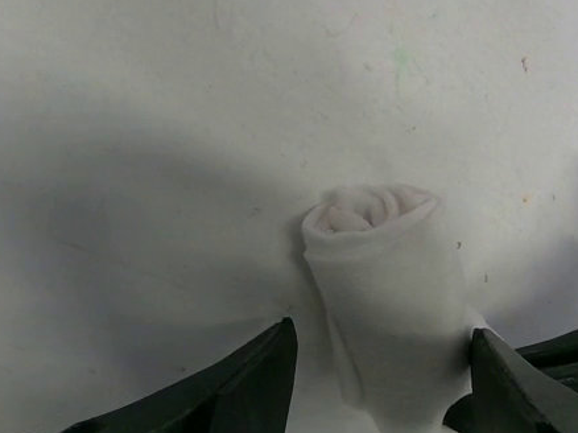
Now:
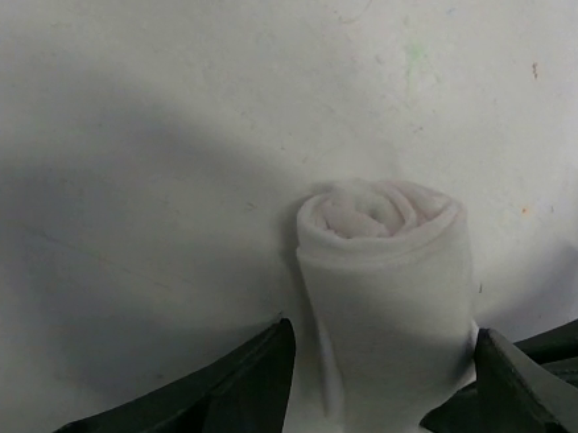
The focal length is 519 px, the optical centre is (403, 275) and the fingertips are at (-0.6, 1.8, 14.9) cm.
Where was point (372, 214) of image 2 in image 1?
[365, 214]
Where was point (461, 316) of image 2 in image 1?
[449, 306]
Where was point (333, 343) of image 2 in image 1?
[340, 333]
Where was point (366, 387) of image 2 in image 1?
[376, 375]
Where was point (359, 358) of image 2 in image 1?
[369, 346]
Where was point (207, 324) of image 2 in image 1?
[226, 321]
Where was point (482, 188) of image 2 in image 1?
[479, 181]
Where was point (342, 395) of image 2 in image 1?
[357, 383]
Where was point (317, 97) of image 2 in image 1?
[311, 106]
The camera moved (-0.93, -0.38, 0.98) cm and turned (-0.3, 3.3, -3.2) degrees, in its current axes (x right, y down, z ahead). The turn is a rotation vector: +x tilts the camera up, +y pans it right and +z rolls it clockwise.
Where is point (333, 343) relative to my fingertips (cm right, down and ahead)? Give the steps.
Match in image 1: (340, 333)
Lens distortion: small
Without the rotation = (340, 333) rotated by (0.3, -3.3, 3.2) degrees = (306, 326)
Shift in x = 306 - 333 = -27 px
Pixels from centre = 306 - 403 = -97 px
Depth = (focal length × move right - pixels from centre × move ahead) / shift = (519 × (-0.93) - (-97) × 0.98) / (-27) = (-482.67 - (-95.06)) / (-27) = -387.61 / (-27) = 14.4 cm
Right of the camera = (x - centre x) × depth / focal length = (333 - 403) × 14.4 / 519 = -1.9 cm
Down from the camera = (y - centre y) × depth / focal length = (343 - 275) × 14.4 / 519 = 1.9 cm
From the fingertips = (right, down, depth) - fingertips = (-1.9, 1.9, 14.4) - (-0.6, 1.8, 14.9) = (-1.3, 0.1, -0.5) cm
Would closing now pinch that exact spot? yes
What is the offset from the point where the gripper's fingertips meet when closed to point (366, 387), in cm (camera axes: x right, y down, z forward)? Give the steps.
Match in image 1: (376, 375)
Lens distortion: small
Without the rotation = (376, 375) rotated by (0.3, -3.3, 3.2) degrees = (340, 370)
Shift in x = 340 - 366 = -26 px
Pixels from centre = 340 - 403 = -63 px
Depth = (focal length × move right - pixels from centre × move ahead) / shift = (519 × (-0.93) - (-63) × 0.98) / (-26) = (-482.67 - (-61.74)) / (-26) = -420.93 / (-26) = 16.2 cm
Right of the camera = (x - centre x) × depth / focal length = (366 - 403) × 16.2 / 519 = -1.2 cm
Down from the camera = (y - centre y) × depth / focal length = (387 - 275) × 16.2 / 519 = 3.5 cm
From the fingertips = (right, down, depth) - fingertips = (-1.2, 3.5, 16.2) - (-0.6, 1.8, 14.9) = (-0.6, 1.7, 1.3) cm
Would closing now pinch that exact spot? no
